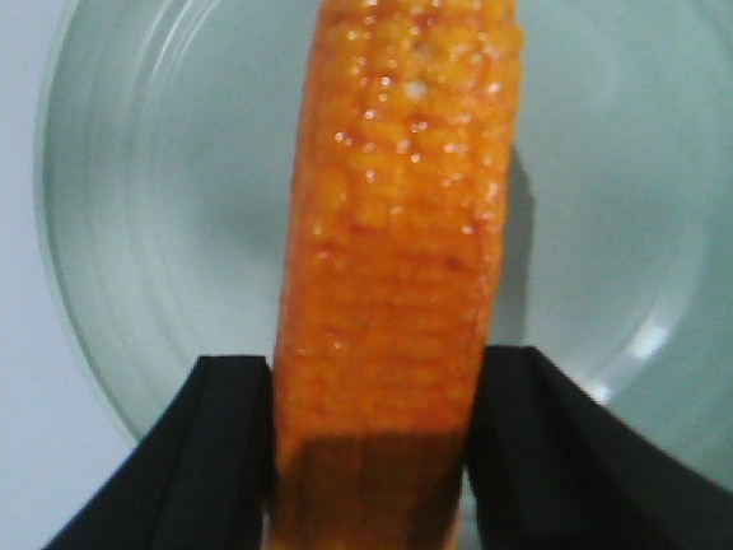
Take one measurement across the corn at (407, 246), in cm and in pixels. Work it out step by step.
Physical size ≈ 3.2 cm
Endpoints: (290, 235), (500, 256)
Size in the image = √((500 - 290)² + (256 - 235)²) = 211 px
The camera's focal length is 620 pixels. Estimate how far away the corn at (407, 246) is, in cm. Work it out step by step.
Depth = focal length · physical size / size in the image = 620 · 3.2 / 211 = 9.4 cm
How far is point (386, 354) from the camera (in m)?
0.092
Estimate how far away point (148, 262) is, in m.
0.179
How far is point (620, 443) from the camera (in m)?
0.083
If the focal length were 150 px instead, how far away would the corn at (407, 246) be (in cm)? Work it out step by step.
Depth = focal length · physical size / size in the image = 150 · 3.2 / 211 = 2.3 cm
